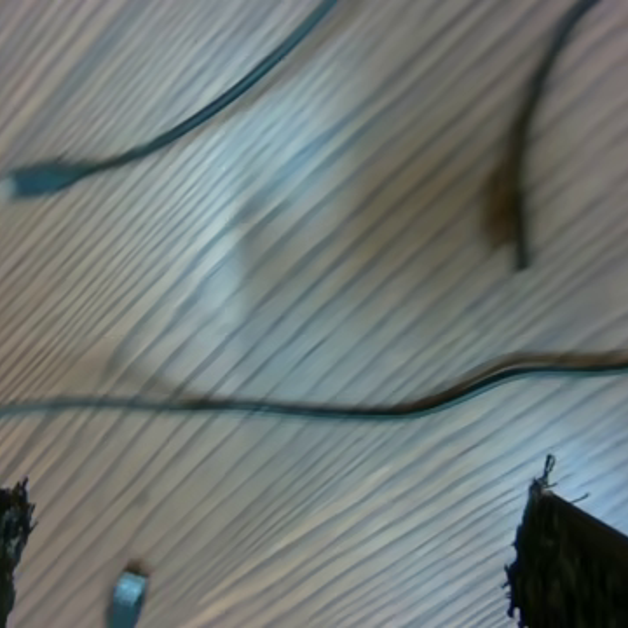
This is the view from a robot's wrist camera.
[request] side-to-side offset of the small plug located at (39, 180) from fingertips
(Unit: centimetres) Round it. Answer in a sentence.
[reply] In the left-right direction, the small plug located at (39, 180) is displaced from the claw by 10 centimeters to the left.
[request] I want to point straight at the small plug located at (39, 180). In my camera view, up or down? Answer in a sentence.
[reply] Pointing the TCP at the small plug located at (39, 180) means moving it in the image up.
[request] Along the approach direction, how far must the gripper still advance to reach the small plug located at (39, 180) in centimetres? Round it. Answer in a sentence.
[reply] The gripper's remaining advance to be level with the small plug located at (39, 180) is 16 centimeters.
